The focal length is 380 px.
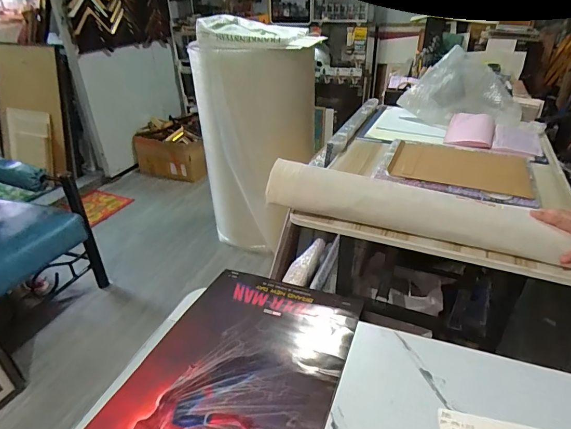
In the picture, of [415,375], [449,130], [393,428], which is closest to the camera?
[393,428]

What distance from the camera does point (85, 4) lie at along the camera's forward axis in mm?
2302

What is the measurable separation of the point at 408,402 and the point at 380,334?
0.401 feet

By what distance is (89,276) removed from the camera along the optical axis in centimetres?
168.2

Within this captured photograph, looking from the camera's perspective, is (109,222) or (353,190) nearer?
(353,190)

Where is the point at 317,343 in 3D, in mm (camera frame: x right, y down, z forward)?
(55, 219, 642)

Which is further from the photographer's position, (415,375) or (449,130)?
(449,130)

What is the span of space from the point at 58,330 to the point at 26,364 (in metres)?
0.15

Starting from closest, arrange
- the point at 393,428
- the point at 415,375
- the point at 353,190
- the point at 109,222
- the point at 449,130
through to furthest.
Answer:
1. the point at 393,428
2. the point at 415,375
3. the point at 353,190
4. the point at 449,130
5. the point at 109,222

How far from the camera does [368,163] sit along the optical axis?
107.8cm

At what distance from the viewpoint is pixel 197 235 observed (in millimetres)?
2060

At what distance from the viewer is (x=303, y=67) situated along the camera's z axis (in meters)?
1.60

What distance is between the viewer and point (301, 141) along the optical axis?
1821mm

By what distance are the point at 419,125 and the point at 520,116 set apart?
37.2 centimetres

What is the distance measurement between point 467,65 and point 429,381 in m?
1.25

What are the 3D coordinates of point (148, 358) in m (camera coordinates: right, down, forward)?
(-0.223, 0.235, 0.621)

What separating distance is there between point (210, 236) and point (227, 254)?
0.618ft

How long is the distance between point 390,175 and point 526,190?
0.30m

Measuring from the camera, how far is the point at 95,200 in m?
2.50

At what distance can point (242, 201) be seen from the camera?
1914 mm

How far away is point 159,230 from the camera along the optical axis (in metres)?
2.12

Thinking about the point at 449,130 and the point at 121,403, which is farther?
the point at 449,130

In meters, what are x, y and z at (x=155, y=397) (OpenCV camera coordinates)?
(-0.190, 0.267, 0.556)
